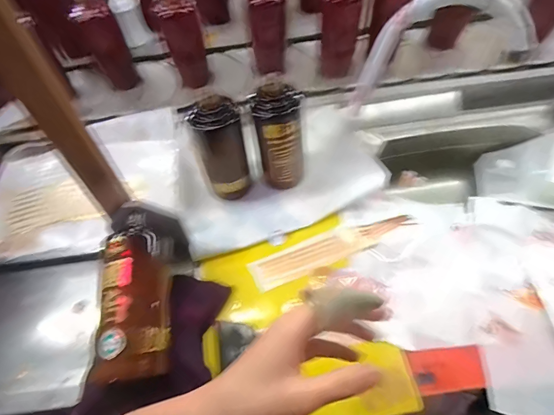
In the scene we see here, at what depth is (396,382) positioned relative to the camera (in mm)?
401

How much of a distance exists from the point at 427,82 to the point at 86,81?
0.723m

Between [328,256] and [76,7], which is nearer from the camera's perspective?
[328,256]

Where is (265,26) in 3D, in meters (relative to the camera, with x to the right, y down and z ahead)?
(-0.023, -0.354, 0.680)

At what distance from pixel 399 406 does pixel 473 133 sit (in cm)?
52.4

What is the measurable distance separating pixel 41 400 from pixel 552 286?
0.673m

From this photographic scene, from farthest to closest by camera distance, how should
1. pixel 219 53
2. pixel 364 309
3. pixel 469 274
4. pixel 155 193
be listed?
pixel 219 53 → pixel 155 193 → pixel 469 274 → pixel 364 309

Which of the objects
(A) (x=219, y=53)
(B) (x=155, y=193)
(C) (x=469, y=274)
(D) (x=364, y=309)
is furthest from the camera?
(A) (x=219, y=53)

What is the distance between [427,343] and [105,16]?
780mm

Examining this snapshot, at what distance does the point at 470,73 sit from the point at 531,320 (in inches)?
20.73

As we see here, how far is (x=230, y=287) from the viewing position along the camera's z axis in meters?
0.497

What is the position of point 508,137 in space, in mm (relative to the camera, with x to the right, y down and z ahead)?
(448, -136, 681)

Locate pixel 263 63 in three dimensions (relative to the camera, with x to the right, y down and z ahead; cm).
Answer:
(-3.0, -31.2, 75.2)

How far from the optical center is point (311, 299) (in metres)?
0.280

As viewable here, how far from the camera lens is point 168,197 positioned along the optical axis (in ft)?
2.062

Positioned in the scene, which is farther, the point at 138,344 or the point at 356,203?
the point at 356,203

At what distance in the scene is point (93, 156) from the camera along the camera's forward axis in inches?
15.59

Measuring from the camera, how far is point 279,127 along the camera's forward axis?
0.496 metres

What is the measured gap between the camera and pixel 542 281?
479mm

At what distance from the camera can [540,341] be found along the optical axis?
0.431 metres

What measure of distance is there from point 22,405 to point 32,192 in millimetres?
338

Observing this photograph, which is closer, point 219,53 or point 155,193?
point 155,193

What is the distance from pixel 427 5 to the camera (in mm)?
425
